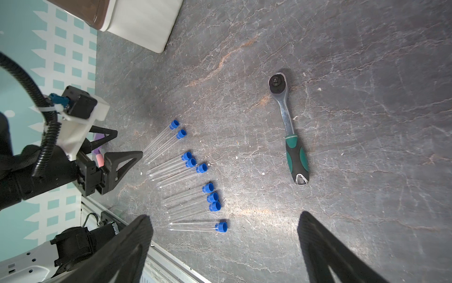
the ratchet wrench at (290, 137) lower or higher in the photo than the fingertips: Higher.
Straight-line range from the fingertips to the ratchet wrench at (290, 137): 6.6 inches.
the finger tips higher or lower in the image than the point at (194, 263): Higher.
